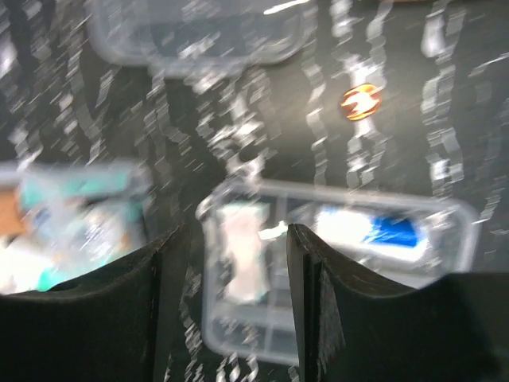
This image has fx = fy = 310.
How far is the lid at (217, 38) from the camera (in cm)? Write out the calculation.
Real span ≈ 18.8 cm
Opposite edges: (90, 38), (306, 38)
Span in pixels = 306 - 90 = 216 px
Distance = focal length × real span / span in pixels = 310 × 18.8 / 216 = 27.0 cm
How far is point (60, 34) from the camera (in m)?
0.276
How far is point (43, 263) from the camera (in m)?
0.269
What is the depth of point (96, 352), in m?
0.060
